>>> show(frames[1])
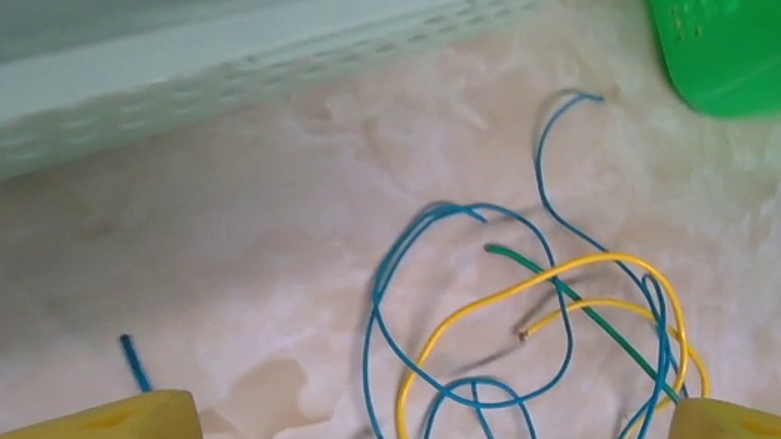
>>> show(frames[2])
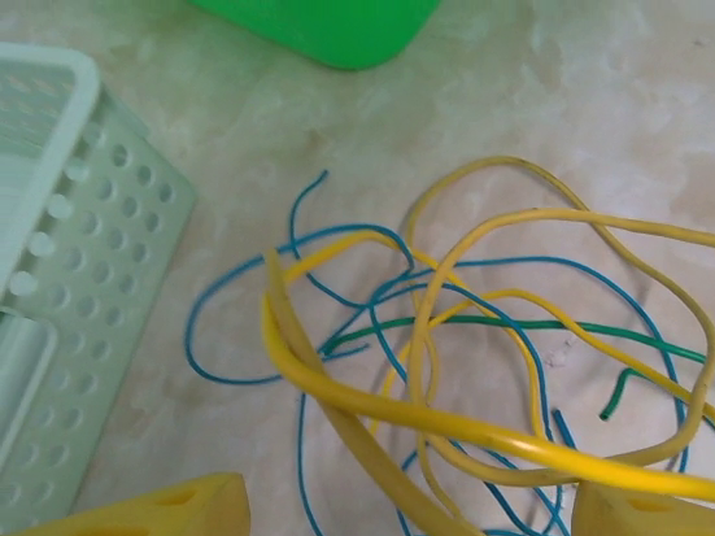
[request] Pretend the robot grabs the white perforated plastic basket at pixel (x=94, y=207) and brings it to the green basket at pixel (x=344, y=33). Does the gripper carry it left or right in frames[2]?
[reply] Right.
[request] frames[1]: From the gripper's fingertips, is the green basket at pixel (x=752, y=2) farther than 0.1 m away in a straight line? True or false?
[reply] True.
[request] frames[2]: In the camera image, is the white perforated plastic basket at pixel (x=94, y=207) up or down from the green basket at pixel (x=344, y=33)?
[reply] Down.
